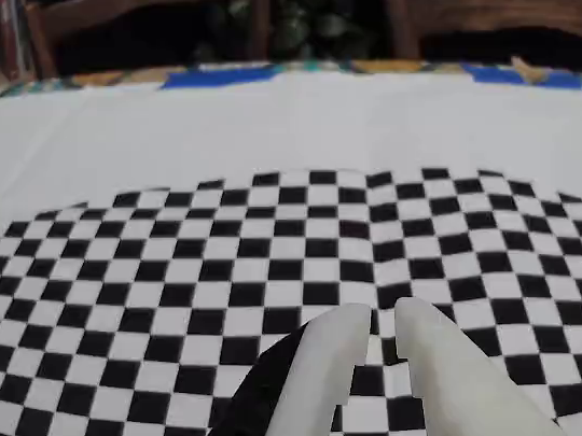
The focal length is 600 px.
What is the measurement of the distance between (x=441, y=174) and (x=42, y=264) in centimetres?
28.9

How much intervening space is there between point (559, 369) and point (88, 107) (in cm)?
50.8

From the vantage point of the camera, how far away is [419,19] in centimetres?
66.4

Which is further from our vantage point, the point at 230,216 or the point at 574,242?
the point at 230,216

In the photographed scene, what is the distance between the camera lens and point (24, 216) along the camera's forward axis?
0.410 meters

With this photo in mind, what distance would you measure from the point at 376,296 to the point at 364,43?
820 mm

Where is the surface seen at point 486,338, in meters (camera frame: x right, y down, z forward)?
(0.099, 0.062, 0.284)

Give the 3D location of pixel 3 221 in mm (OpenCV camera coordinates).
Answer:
(-228, 3, 406)

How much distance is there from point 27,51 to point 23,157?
0.889 metres

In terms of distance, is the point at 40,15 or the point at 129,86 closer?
the point at 129,86

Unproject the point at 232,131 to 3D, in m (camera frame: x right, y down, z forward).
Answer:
(-0.051, -0.073, 0.500)

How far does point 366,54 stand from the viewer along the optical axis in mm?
1060

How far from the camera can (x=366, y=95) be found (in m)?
0.549

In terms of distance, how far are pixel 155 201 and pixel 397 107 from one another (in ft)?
0.782

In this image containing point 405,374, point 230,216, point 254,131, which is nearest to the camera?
point 405,374

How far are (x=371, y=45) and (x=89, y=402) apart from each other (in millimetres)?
923

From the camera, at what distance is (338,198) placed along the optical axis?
40.5cm

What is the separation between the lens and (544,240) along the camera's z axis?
34.9cm

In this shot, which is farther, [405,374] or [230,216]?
[230,216]

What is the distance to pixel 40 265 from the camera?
36.0 cm

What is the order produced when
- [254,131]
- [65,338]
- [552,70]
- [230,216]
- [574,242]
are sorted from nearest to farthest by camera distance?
[65,338]
[574,242]
[230,216]
[254,131]
[552,70]

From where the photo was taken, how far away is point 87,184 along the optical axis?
1.459 feet

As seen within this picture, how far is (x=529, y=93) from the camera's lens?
0.550 meters
